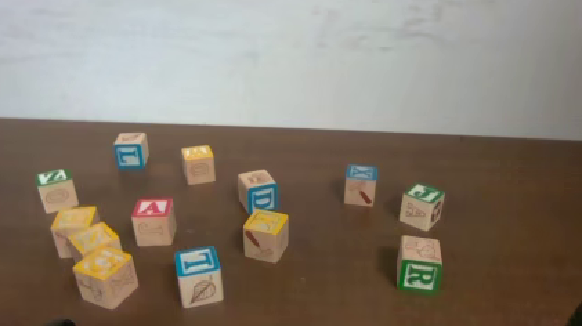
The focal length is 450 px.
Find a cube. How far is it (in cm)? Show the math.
Position in the image: (199, 276)
Edge pixels: (194, 249), (204, 304)
Apparent span = √((204 − 194)² + (304 − 249)²) = 56 px
Actual span ≈ 4.1 cm
Distance = focal length × actual span ÷ apparent span = 450 × 4.1 ÷ 56 = 32.9 cm
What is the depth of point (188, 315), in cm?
32.4
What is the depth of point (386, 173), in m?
0.520
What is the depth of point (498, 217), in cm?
44.5
